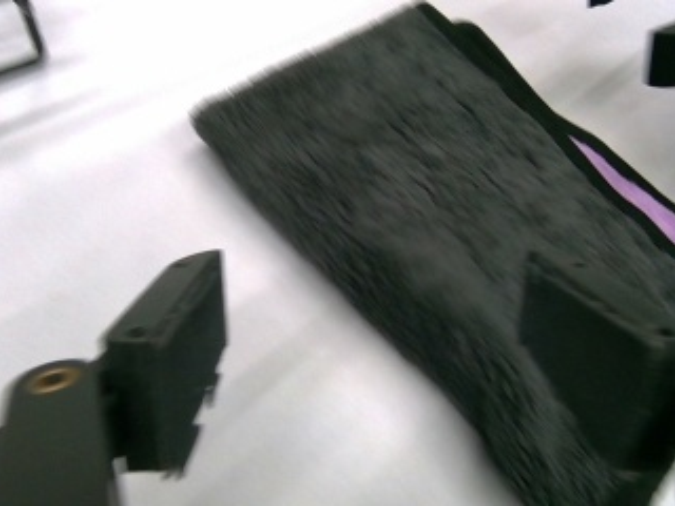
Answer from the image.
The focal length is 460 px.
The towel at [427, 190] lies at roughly 0.177 m from the camera.
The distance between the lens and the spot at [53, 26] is 0.207 m.
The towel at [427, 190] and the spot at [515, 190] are 0.040 m apart.
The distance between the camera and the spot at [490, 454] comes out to 0.152 m.
